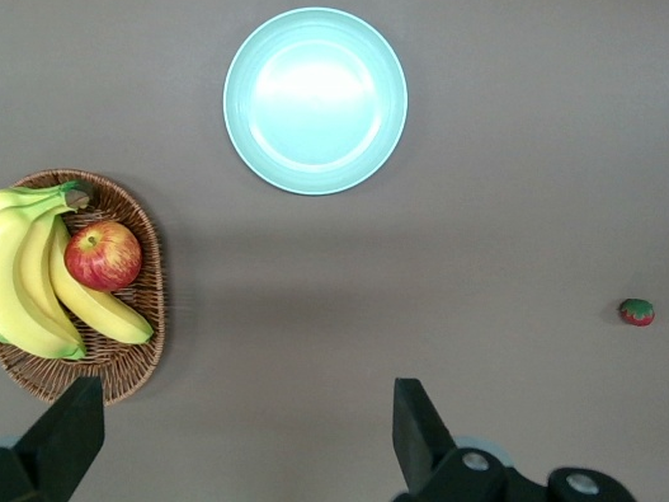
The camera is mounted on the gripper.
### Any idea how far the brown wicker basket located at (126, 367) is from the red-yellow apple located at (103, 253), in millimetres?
About 160 millimetres

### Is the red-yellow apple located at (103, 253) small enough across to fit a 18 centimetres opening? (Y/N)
Y

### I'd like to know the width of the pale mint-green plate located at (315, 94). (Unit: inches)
About 7.8 inches

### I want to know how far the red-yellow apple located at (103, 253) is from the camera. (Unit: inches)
About 19.8 inches

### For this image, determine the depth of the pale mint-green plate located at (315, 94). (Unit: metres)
About 0.542 metres

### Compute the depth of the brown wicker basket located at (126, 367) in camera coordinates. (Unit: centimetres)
About 57.6 centimetres

